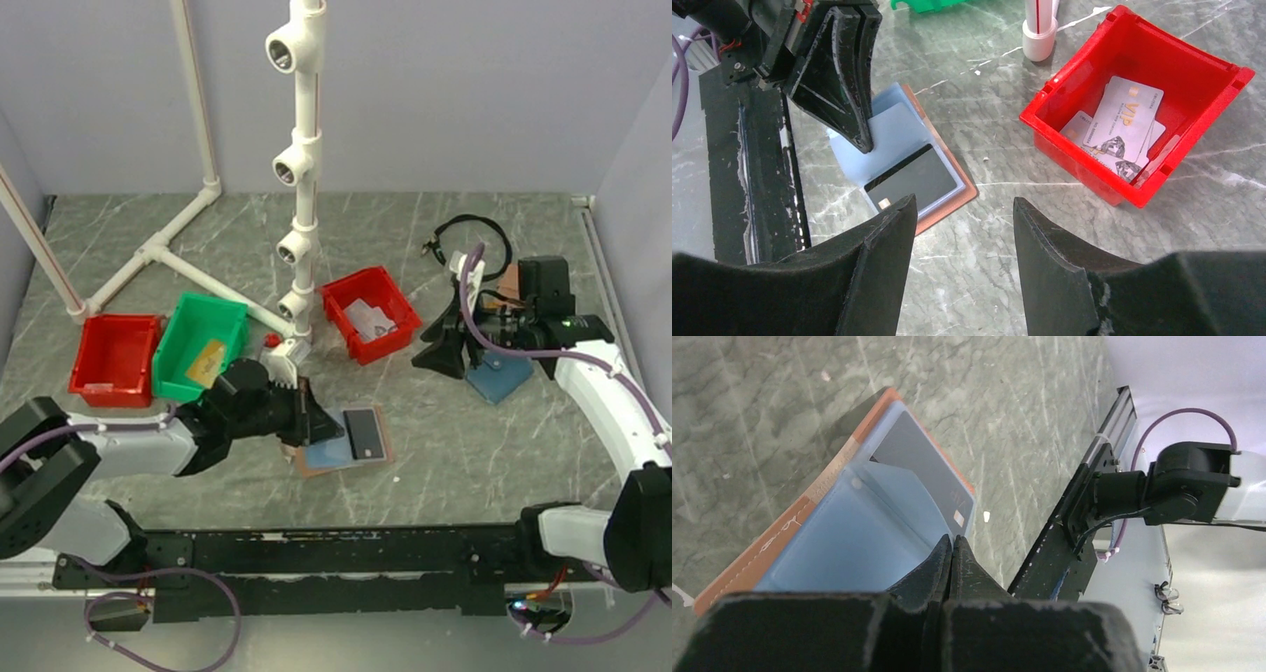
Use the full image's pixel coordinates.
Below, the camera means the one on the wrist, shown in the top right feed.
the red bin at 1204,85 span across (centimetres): 11.8
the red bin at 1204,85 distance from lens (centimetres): 29.0
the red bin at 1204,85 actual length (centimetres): 16.6
